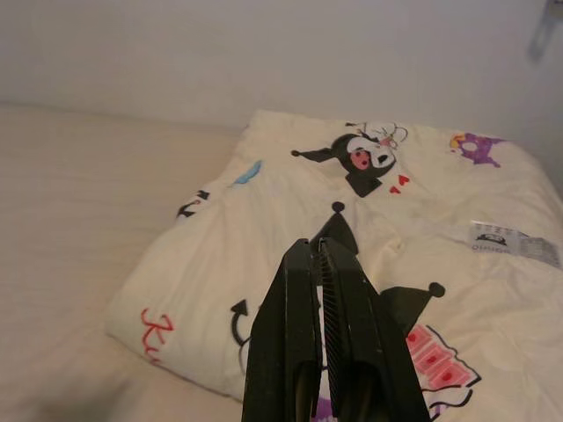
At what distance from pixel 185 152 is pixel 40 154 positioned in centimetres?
32.8

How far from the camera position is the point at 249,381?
6.4 centimetres

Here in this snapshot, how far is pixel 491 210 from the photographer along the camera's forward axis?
0.582 m

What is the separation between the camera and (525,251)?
46.3cm

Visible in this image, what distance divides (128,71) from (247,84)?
30.3 cm

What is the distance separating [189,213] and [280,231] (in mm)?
160

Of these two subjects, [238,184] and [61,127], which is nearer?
[238,184]

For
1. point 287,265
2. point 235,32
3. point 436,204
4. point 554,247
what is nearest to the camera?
point 287,265

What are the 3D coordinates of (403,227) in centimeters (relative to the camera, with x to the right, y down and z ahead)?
(17.0, 2.7, 49.1)

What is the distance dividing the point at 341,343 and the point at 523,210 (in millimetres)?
626

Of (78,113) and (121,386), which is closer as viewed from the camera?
(121,386)

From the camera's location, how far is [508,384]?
0.322 meters

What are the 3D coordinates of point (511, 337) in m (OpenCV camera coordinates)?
(0.232, 0.130, 0.356)

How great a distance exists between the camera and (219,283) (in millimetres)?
398

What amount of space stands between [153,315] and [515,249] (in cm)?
46.1

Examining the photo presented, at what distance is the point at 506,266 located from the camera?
42.2 centimetres

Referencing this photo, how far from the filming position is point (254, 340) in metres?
0.071

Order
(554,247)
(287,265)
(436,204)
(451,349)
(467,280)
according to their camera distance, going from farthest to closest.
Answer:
(436,204) → (554,247) → (467,280) → (451,349) → (287,265)

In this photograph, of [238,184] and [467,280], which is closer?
[467,280]

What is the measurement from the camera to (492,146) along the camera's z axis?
737 mm

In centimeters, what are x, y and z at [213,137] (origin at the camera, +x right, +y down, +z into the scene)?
(-16.7, -17.5, 89.0)

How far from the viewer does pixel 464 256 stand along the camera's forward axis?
1.437 feet

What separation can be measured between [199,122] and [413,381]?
3.079 feet
